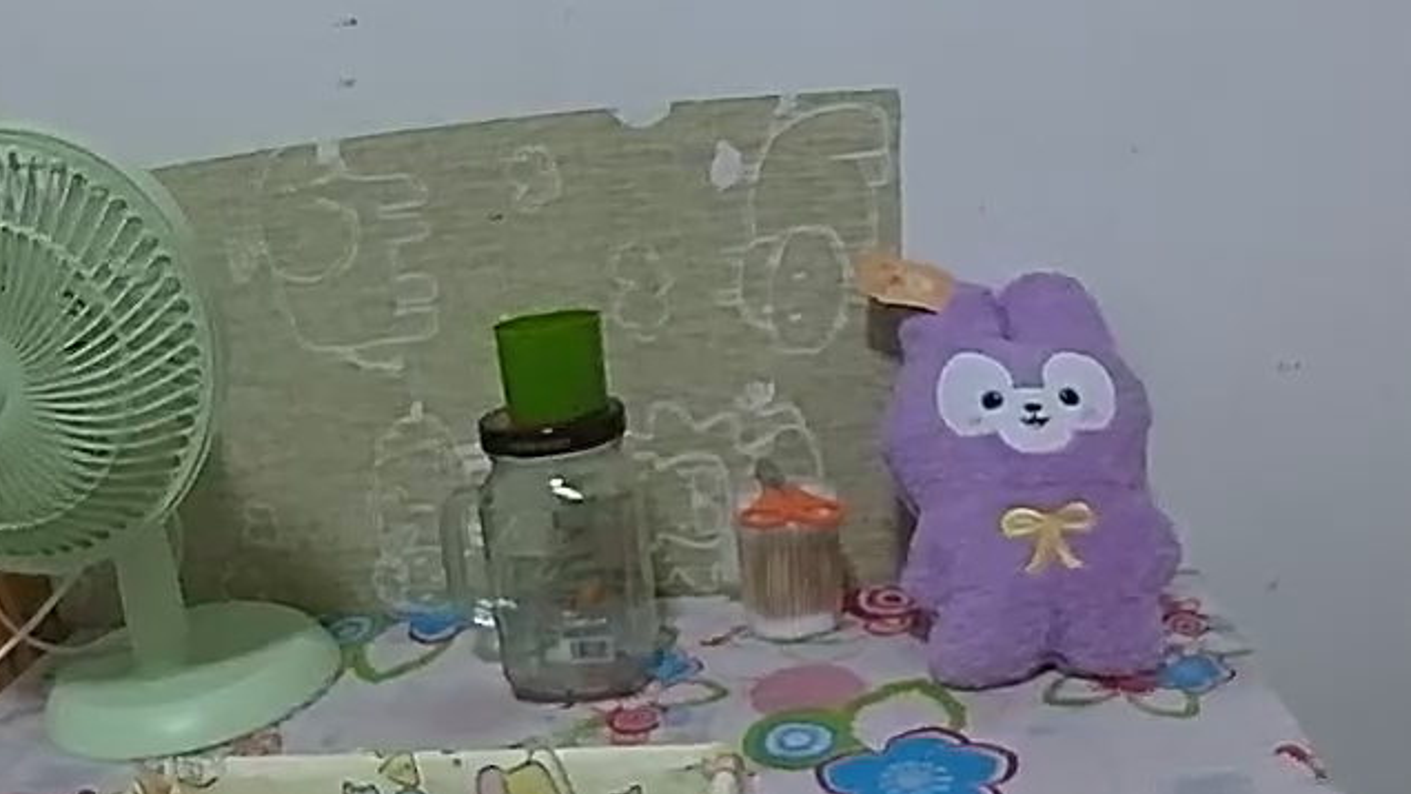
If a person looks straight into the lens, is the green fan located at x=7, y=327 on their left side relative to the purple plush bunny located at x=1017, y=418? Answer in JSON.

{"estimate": "no"}

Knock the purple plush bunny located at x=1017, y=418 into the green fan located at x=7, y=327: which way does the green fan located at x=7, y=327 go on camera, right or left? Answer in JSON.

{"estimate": "left"}

